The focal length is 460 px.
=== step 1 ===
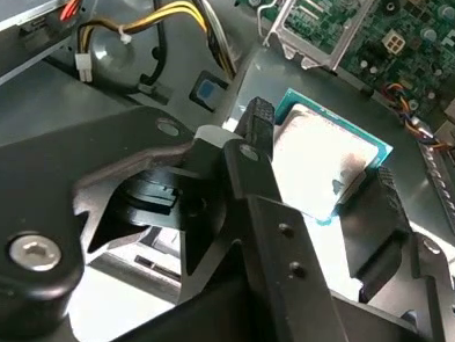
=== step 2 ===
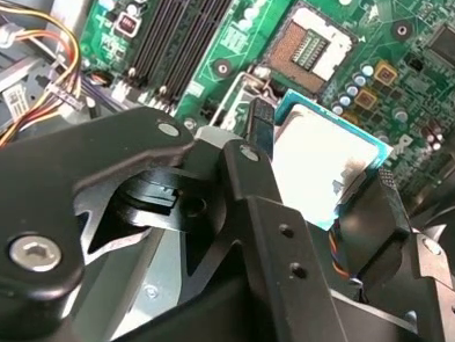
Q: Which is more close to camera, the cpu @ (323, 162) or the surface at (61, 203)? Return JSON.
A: {"result": "surface at (61, 203)"}
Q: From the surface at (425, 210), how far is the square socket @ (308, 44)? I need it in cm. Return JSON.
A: {"result_cm": 11.6}
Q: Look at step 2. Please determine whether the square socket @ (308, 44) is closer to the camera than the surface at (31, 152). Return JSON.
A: {"result": false}
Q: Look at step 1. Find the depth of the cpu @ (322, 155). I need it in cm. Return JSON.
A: {"result_cm": 15.0}
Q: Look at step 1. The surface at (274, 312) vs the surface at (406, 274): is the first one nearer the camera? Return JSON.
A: {"result": true}
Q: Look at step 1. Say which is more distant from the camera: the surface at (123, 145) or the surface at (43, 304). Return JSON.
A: {"result": "surface at (123, 145)"}
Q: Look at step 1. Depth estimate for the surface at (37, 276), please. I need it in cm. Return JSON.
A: {"result_cm": 6.7}
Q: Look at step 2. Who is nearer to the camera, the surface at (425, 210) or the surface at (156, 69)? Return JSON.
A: {"result": "surface at (425, 210)"}
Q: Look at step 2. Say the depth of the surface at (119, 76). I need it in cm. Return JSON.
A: {"result_cm": 28.9}
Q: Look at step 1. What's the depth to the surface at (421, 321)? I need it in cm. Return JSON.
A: {"result_cm": 9.1}
